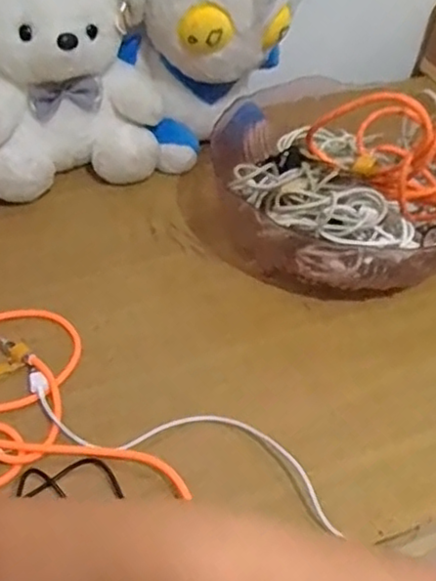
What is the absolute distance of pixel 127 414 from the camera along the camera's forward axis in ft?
1.499

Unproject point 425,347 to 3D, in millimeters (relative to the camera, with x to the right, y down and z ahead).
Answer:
(165, 46, 529)

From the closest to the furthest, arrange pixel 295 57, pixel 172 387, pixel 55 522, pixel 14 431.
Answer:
pixel 55 522
pixel 14 431
pixel 172 387
pixel 295 57

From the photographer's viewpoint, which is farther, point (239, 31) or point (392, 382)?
point (239, 31)

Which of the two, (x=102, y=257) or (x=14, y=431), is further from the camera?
(x=102, y=257)

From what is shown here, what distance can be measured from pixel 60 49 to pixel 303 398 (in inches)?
13.66

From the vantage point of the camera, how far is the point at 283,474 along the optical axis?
442 mm

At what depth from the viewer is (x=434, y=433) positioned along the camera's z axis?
0.475m

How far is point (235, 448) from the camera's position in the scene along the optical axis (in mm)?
449

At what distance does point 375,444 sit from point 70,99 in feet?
1.291

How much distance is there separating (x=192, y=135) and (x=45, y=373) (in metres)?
0.309

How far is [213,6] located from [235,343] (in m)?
0.288

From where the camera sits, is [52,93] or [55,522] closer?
[55,522]

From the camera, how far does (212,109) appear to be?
65.3cm

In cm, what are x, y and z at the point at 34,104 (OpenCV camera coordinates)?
(-16.9, -17.1, 57.1)

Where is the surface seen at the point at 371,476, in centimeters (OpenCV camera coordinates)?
(10.4, 12.7, 44.7)

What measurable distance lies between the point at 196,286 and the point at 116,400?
139 millimetres

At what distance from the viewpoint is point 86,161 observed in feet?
2.085

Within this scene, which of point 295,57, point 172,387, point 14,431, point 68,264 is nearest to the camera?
point 14,431

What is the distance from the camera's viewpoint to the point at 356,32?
93.0 centimetres

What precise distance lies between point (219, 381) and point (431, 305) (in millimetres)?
201

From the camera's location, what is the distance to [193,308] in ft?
1.775

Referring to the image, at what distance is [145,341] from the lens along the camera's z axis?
50.8cm
